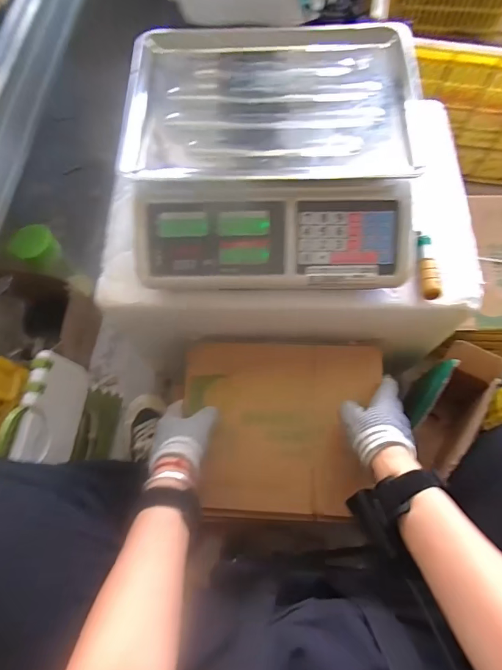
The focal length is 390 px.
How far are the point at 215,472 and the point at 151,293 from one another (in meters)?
0.250

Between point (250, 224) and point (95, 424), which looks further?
point (95, 424)

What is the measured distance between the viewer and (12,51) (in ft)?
1.929

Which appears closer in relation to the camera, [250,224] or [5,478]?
[5,478]

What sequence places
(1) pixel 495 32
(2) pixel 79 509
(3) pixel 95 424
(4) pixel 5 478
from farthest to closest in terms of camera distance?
(1) pixel 495 32 → (3) pixel 95 424 → (2) pixel 79 509 → (4) pixel 5 478

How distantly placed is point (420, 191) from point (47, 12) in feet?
2.148

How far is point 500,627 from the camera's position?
0.931ft

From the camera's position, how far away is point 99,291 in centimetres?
50.8

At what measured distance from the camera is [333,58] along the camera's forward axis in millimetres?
507

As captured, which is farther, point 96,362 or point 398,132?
point 96,362

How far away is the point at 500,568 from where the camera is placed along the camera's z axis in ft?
1.009

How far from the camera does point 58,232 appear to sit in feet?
3.203

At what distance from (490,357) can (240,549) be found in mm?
482

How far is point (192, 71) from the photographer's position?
19.30 inches

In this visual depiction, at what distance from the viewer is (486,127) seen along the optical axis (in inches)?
31.50

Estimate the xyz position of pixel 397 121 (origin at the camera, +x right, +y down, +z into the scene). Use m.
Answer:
(0.165, -0.240, 0.443)

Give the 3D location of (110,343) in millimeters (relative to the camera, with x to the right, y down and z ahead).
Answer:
(-302, 18, 844)

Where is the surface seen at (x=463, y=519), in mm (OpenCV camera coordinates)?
(185, 161, 343)

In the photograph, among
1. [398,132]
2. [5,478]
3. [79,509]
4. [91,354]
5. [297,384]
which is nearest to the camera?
[5,478]

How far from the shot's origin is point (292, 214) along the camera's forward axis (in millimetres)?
454

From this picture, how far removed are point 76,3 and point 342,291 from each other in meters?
0.725

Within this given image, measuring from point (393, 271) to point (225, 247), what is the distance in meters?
0.200

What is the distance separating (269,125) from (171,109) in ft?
0.378
